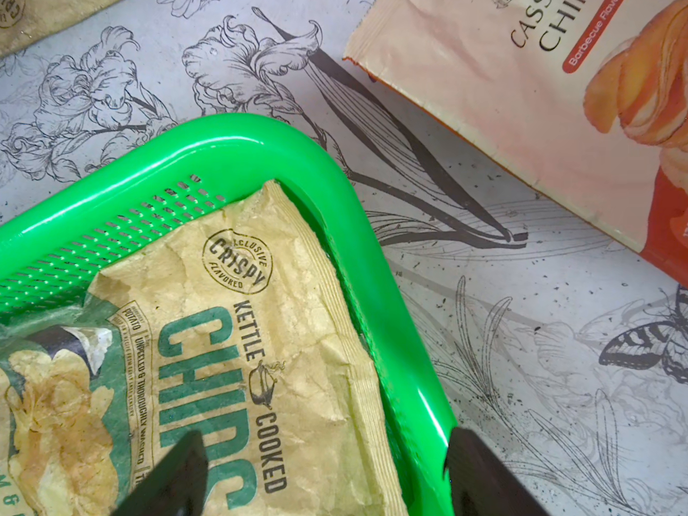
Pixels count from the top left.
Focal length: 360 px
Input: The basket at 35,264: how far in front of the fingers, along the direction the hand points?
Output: Close to 0.102 m.
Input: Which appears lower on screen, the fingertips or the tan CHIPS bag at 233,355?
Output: In the 2D image, the fingertips appear lower than the tan CHIPS bag at 233,355.
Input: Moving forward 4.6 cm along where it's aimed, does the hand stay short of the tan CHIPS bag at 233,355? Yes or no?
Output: yes
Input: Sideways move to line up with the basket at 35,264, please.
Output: 0.157 m left to line up with the basket at 35,264.
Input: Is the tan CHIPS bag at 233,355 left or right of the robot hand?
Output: I'm going with left.
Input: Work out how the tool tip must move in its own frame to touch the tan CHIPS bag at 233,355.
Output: The TCP reaches the tan CHIPS bag at 233,355 after a tool-frame translation of 0.063 m left, 0.072 m down and 0.114 m forward.
